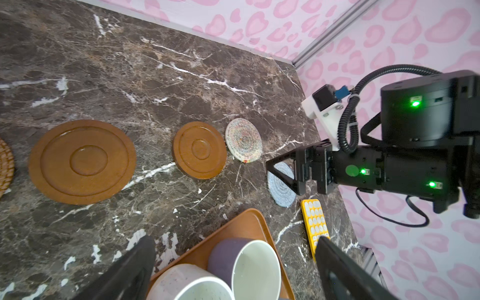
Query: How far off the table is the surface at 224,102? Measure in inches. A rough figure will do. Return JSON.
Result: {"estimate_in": 0}
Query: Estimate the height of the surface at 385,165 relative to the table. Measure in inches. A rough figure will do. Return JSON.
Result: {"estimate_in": 9}
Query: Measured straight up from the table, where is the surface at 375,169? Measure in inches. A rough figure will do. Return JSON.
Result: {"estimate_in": 9}
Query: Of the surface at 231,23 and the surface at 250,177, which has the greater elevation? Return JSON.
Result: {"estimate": "surface at 231,23"}
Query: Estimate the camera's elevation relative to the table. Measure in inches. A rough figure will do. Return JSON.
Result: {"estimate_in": 12}
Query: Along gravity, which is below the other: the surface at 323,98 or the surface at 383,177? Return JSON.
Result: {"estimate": "surface at 323,98"}
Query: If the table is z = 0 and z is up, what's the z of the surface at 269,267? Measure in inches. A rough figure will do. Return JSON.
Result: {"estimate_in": 3}
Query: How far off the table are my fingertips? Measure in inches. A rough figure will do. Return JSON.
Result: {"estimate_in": 8}
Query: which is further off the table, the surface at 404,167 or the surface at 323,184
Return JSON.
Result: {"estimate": "surface at 404,167"}
